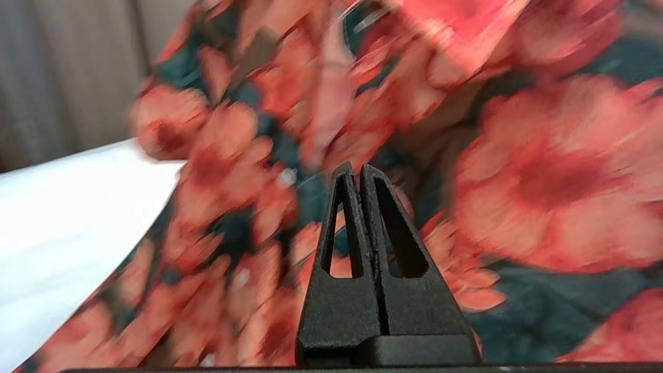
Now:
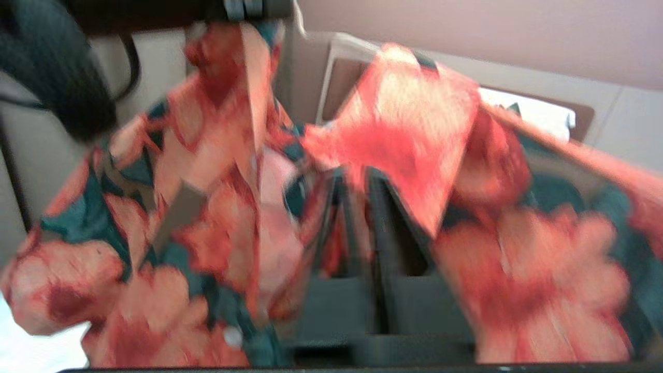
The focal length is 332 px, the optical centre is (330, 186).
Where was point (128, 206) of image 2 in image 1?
[218, 58]
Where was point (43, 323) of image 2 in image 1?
[150, 146]
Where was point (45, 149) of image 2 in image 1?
[155, 20]
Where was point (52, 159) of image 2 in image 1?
[160, 31]
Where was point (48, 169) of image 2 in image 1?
[157, 40]
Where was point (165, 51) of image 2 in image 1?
out of view
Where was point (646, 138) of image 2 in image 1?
out of view
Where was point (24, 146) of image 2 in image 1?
[138, 15]
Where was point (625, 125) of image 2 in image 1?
out of view
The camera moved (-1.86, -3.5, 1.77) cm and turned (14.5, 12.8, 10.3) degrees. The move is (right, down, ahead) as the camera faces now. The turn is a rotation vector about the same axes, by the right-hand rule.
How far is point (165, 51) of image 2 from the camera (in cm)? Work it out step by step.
In image 1: out of view, so can't triangulate
Depth ≈ 110.2 cm
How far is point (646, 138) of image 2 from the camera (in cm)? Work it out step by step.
In image 1: out of view, so can't triangulate
Depth ≈ 132.3 cm
